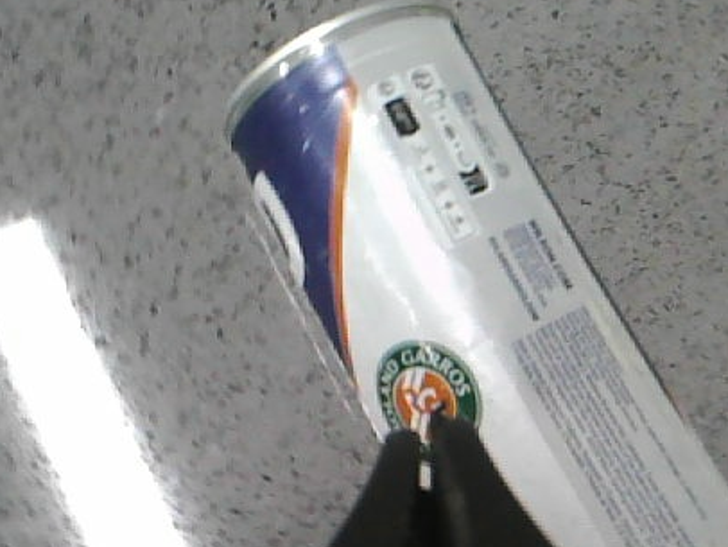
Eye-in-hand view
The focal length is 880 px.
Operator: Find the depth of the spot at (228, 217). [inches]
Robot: 11 in.
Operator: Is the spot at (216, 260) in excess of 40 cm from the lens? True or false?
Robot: False.
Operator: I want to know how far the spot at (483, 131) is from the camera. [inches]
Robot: 8 in.
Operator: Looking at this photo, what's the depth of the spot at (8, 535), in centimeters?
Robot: 26 cm.
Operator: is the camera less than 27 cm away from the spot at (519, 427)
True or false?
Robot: True.
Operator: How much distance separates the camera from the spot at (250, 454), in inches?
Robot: 11 in.
